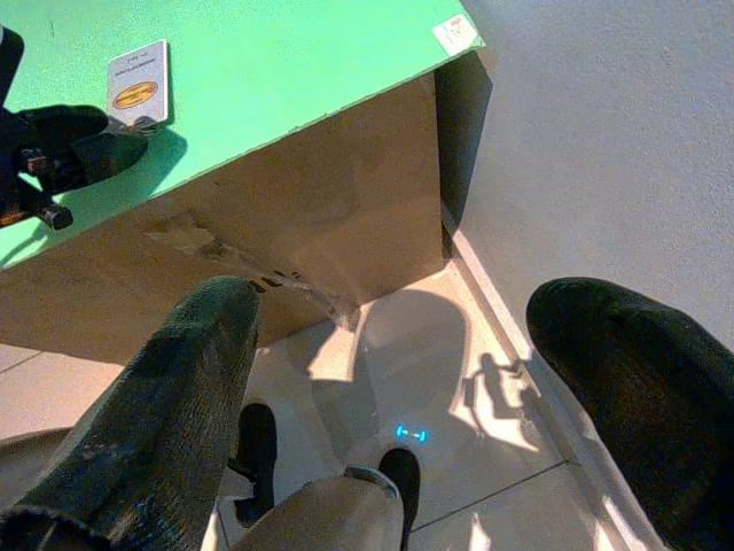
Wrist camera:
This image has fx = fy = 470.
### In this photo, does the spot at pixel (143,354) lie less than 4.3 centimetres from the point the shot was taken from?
no

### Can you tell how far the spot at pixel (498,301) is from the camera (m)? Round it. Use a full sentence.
The spot at pixel (498,301) is at a depth of 0.65 metres.

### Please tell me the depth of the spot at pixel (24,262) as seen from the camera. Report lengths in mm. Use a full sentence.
The spot at pixel (24,262) is at a depth of 334 millimetres.

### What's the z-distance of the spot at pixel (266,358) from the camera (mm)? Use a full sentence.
The distance from the camera to the spot at pixel (266,358) is 783 millimetres.

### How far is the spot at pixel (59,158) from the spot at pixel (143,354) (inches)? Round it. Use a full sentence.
The distance of the spot at pixel (59,158) from the spot at pixel (143,354) is about 10 inches.

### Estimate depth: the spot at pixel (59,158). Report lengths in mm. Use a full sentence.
The estimated depth of the spot at pixel (59,158) from the camera is 263 millimetres.

